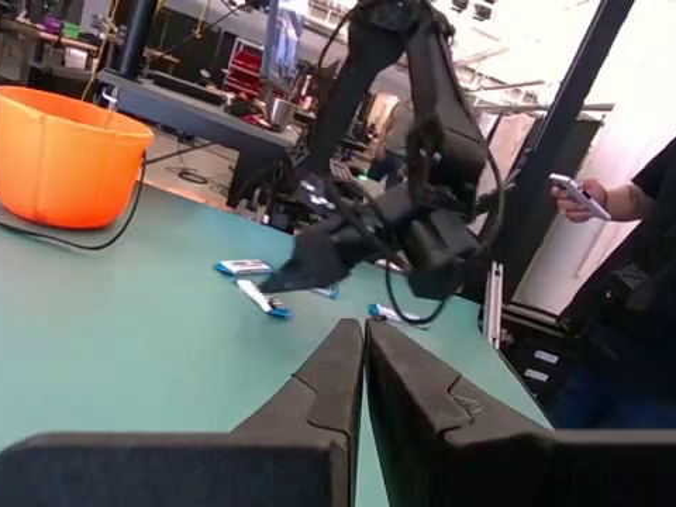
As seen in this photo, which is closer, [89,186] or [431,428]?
[431,428]

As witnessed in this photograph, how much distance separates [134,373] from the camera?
0.366 m

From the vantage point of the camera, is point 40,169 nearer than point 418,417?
No

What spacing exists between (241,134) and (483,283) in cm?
62.4

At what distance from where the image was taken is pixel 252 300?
56.7 cm

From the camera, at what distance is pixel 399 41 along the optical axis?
595 mm

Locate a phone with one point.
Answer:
(579,197)

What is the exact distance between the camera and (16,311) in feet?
1.249

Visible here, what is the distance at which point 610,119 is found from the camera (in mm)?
3521

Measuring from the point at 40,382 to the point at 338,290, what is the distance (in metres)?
0.443

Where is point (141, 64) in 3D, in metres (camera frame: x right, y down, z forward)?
(-0.477, -0.459, 1.086)

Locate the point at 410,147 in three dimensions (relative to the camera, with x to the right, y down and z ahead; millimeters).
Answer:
(75, -110, 476)

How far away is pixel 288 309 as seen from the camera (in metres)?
0.583

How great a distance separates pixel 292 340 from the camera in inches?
20.25

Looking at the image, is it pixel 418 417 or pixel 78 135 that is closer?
pixel 418 417

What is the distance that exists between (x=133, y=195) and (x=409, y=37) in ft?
1.630

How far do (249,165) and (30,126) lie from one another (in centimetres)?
60.3

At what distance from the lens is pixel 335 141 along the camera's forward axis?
0.664m
